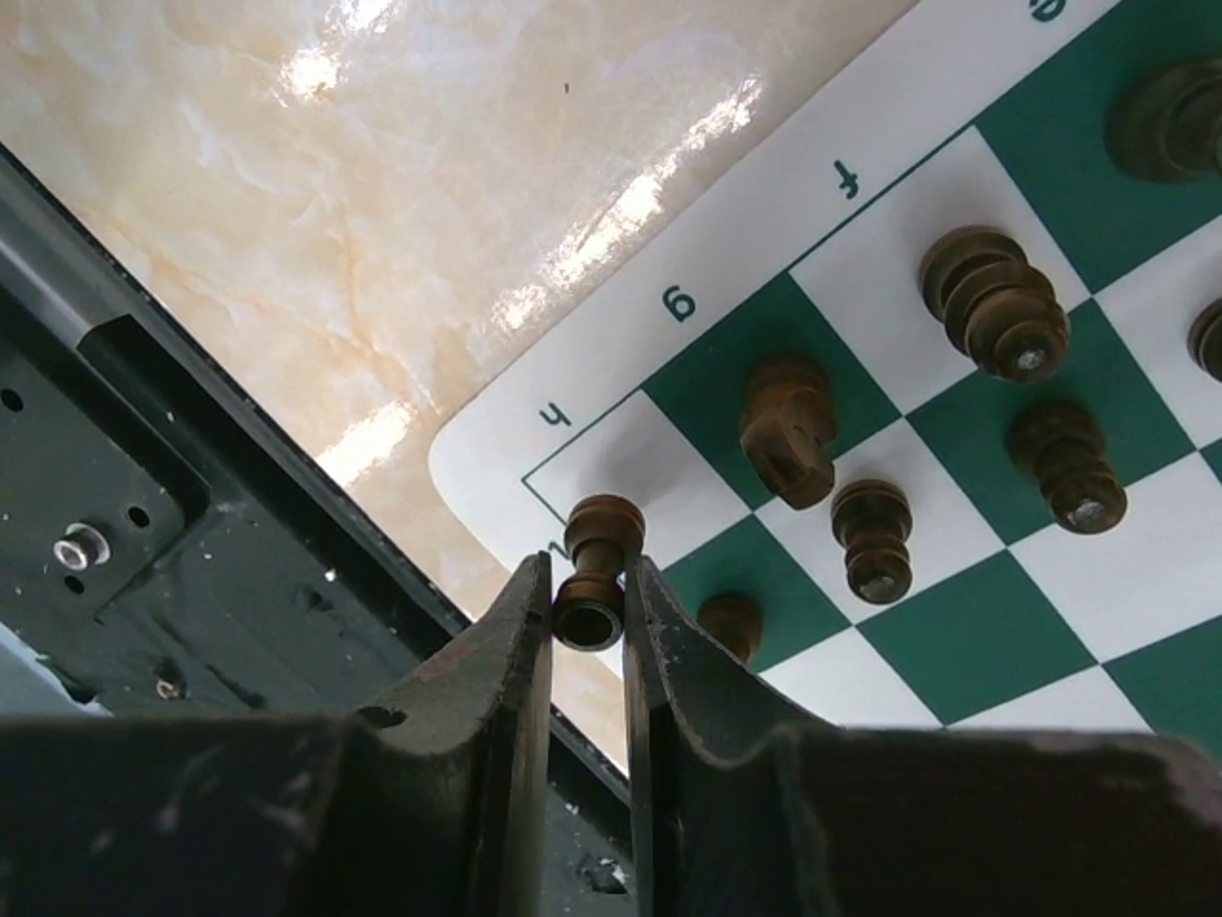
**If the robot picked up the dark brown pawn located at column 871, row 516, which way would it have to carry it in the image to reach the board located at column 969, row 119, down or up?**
up

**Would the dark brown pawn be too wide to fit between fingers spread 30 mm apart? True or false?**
false

